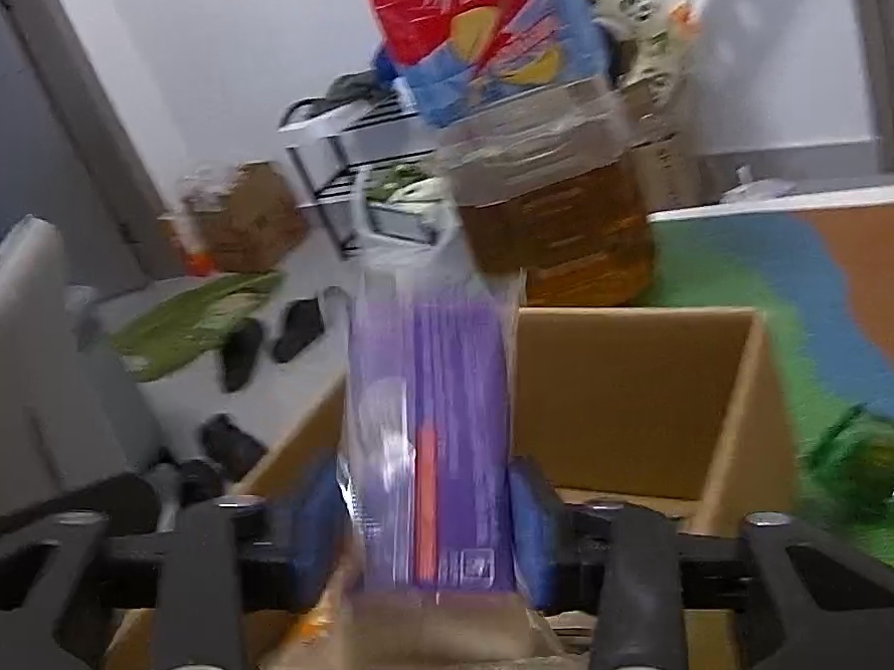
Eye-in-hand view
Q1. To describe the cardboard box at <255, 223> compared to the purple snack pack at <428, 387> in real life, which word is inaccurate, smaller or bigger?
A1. smaller

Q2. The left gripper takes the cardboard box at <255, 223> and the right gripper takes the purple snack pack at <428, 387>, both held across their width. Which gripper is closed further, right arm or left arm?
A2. right arm

